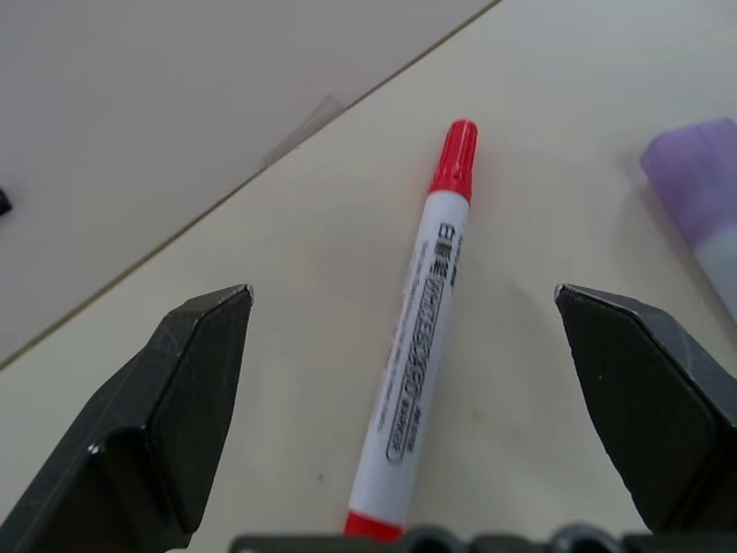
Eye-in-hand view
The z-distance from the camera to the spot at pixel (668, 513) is 7 cm.
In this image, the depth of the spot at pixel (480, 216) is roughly 15 cm.
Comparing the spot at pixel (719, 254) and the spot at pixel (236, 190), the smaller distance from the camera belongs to the spot at pixel (719, 254).
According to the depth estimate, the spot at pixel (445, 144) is 15 cm from the camera.
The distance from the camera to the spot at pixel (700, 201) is 13 cm.
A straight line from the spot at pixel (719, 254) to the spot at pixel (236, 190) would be 15 cm long.
